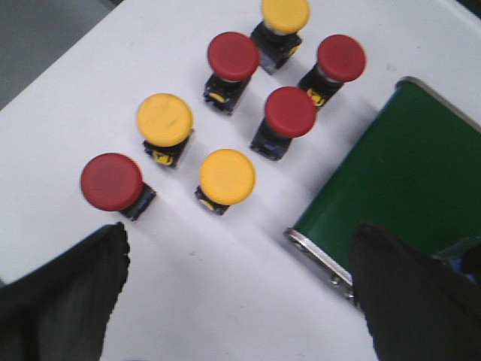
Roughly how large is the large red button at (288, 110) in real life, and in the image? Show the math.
Real size ≈ 3.7 cm
Endpoints: (271, 93), (308, 130)
Size in pixels = sqrt((308 - 271)^2 + (130 - 93)^2) = 52 px
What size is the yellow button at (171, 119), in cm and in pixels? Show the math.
Real size ≈ 3.6 cm
Endpoints: (137, 119), (192, 119)
Size in pixels = 192 - 137 = 55 px
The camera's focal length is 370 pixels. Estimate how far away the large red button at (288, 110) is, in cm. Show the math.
Distance = focal length * real size / size in pixels = 370 * 3.7 / 52 = 26.3 cm
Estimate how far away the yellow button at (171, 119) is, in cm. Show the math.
Distance = focal length * real size / size in pixels = 370 * 3.6 / 55 = 24.2 cm
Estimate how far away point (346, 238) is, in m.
0.251
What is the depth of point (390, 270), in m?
0.094
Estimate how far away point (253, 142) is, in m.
0.311
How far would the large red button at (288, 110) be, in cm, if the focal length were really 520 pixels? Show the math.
Distance = focal length * real size / size in pixels = 520 * 3.7 / 52 = 37.0 cm
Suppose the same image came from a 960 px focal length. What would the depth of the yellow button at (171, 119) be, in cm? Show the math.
Distance = focal length * real size / size in pixels = 960 * 3.6 / 55 = 62.8 cm
